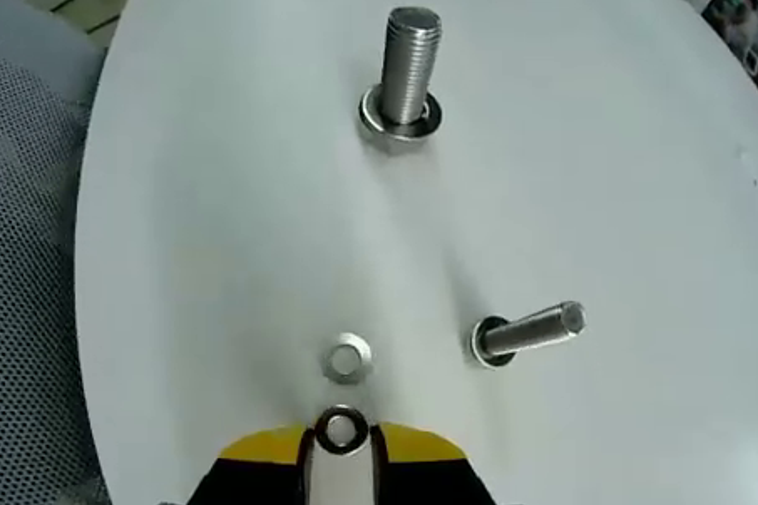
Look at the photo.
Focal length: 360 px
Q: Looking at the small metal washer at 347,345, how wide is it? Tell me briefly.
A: Somewhere near 17 millimetres.
